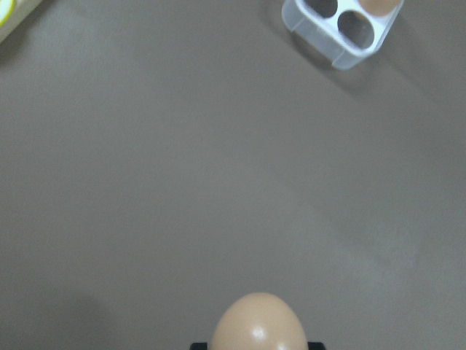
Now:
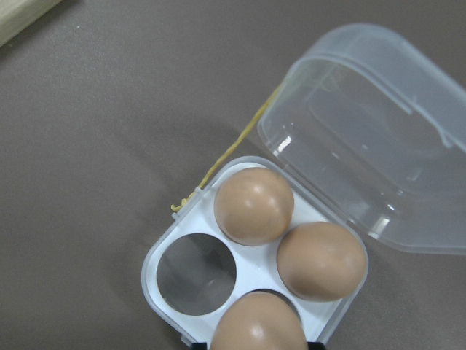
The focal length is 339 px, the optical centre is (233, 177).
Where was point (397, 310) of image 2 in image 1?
[412, 47]
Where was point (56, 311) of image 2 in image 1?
[236, 37]
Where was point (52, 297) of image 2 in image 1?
[232, 30]
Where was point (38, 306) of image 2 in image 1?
[225, 34]
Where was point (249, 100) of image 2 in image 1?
out of view
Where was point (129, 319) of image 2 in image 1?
[274, 43]
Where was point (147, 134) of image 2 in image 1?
out of view
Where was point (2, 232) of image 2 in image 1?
out of view
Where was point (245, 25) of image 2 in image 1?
out of view
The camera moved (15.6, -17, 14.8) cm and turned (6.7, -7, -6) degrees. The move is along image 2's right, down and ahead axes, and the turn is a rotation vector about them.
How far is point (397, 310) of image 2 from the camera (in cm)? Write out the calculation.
Match in image 1: (412, 47)
Lens distortion: small
Without the rotation = (412, 47) rotated by (-6.7, 7, 6) degrees = (473, 105)
Parallax in y = 105 - 310 = -205 px
Pixels from centre = 105 - 177 = -72 px
Depth = (focal length * move down - pixels from centre * move ahead) / parallax = (339 * (-17) - (-72) * 14.8) / (-205) = (-5763 - (-1065.6)) / (-205) = -4697.4 / (-205) = 22.9 cm
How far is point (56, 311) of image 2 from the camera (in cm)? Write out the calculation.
Match in image 1: (236, 37)
Lens distortion: small
Without the rotation = (236, 37) rotated by (-6.7, 7, 6) degrees = (289, 83)
Parallax in x = 289 - 56 = 233 px
Pixels from centre = 289 - 233 = 56 px
Depth = (focal length * move right - pixels from centre * move ahead) / parallax = (339 * 15.6 - 56 * 14.8) / 233 = (5288.4 - 828.8) / 233 = 4459.6 / 233 = 19.1 cm
